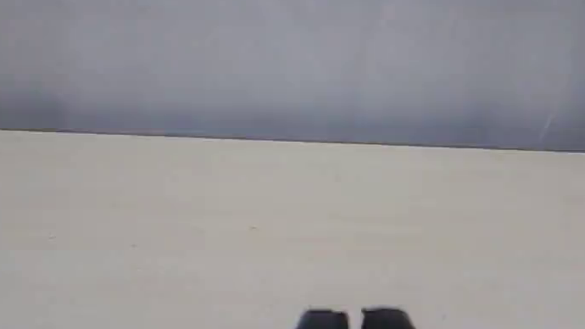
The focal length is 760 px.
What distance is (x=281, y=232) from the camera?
55.4cm

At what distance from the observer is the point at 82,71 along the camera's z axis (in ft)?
2.344

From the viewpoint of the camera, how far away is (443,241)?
1.801ft

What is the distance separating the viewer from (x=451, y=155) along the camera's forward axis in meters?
0.697

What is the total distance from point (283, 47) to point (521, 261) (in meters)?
0.298

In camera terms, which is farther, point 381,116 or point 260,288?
point 381,116

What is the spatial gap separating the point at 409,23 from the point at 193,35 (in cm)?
19.4

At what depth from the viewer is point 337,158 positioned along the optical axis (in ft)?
2.228

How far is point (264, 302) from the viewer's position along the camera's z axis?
0.473 metres

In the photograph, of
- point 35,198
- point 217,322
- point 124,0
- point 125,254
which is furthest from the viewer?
point 124,0

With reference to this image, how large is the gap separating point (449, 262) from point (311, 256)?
0.317 feet

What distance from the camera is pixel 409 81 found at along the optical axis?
0.708 metres

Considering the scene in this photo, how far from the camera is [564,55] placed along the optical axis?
691mm

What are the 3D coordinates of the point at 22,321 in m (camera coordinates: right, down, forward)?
(-0.156, 0.091, 0.449)

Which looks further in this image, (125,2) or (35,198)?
(125,2)

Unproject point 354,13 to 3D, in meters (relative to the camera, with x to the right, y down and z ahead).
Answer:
(0.056, -0.134, 0.681)

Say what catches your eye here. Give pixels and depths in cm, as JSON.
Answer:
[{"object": "grey-white backdrop", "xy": [222, 21], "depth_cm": 68.8}]

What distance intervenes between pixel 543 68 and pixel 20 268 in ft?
1.572
